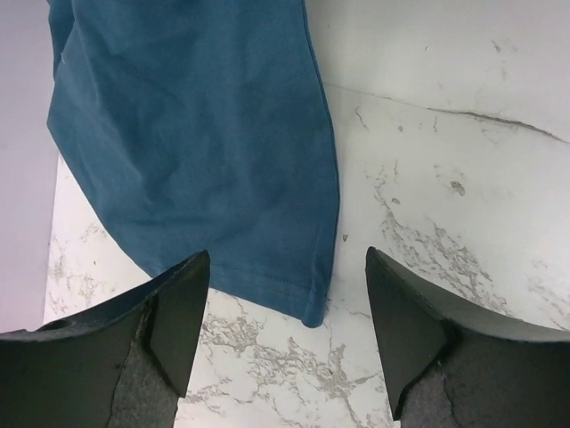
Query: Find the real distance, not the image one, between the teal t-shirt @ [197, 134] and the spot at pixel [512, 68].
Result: around 149 millimetres
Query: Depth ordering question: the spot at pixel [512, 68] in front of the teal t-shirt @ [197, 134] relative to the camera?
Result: yep
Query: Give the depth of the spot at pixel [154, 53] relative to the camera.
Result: around 165 millimetres
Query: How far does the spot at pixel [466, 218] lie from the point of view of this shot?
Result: around 149 millimetres
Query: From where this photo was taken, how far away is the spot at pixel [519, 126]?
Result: around 136 millimetres
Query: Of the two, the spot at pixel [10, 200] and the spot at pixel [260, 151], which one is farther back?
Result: the spot at pixel [10, 200]
